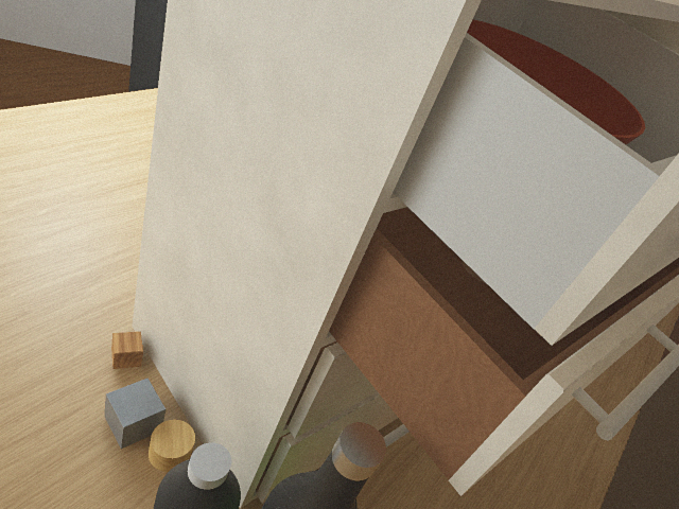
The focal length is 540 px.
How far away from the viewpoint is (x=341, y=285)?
1.197 feet

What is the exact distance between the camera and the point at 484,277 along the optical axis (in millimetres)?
294

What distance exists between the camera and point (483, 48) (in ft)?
0.87

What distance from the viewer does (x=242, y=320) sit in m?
0.48

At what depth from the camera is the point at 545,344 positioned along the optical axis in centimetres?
48.0

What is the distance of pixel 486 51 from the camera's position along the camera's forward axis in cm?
26.4

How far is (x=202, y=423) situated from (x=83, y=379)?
15.0 cm

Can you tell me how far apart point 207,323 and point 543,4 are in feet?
1.50

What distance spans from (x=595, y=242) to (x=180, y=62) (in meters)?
0.36

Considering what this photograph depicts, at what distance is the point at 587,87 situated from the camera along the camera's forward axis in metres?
0.49

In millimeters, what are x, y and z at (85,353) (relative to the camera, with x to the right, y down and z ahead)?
(-298, 117, 661)

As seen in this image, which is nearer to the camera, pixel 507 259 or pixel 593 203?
pixel 593 203

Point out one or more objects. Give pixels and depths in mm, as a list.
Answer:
- cylinder (171, 444): 581 mm
- cube (134, 413): 578 mm
- block (126, 350): 645 mm

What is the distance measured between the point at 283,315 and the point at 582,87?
1.124 feet

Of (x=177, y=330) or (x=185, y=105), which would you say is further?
(x=177, y=330)

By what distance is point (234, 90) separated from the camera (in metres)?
0.40

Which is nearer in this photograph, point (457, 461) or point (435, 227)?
point (435, 227)

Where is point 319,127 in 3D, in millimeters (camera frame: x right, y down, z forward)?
(-12, -79, 341)
